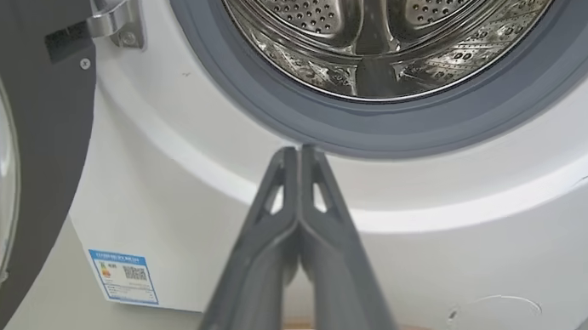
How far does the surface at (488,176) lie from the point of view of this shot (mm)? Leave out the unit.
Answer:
400
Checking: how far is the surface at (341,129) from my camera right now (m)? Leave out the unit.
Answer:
0.385
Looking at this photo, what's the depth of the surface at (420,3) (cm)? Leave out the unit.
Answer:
67.2
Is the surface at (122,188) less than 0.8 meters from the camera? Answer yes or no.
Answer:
yes
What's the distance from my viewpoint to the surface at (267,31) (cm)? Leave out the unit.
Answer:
71.0
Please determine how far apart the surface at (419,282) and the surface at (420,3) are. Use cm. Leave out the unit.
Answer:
44.6
